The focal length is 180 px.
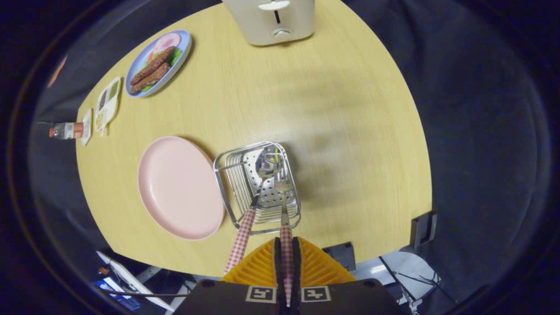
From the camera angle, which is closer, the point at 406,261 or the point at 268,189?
the point at 268,189

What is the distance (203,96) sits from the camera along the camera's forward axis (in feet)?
0.913

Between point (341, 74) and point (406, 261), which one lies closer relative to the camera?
point (341, 74)

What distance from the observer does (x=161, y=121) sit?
0.287m

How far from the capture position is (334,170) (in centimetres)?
26.3

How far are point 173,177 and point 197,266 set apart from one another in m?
0.240

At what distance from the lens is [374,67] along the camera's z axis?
25.1 cm

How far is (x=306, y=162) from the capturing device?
267 millimetres

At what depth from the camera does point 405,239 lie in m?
0.252

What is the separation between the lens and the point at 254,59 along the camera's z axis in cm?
26.9

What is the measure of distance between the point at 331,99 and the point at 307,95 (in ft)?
0.130

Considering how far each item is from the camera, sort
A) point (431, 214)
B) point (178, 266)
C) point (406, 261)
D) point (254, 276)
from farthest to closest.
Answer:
point (406, 261) > point (178, 266) > point (431, 214) > point (254, 276)

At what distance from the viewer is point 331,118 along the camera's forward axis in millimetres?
262

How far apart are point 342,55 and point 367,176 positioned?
25.4 centimetres

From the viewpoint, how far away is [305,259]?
0.096 metres

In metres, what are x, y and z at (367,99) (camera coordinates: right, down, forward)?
(0.145, -0.114, 0.256)

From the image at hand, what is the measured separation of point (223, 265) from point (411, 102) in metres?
0.529

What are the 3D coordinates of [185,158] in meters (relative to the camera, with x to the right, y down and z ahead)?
(-0.167, 0.001, 0.277)

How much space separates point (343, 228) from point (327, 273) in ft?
0.701

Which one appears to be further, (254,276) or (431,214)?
(431,214)

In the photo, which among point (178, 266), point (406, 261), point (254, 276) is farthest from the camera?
point (406, 261)

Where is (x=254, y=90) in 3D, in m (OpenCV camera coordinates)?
(-0.043, -0.128, 0.271)

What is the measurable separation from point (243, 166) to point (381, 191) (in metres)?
0.234
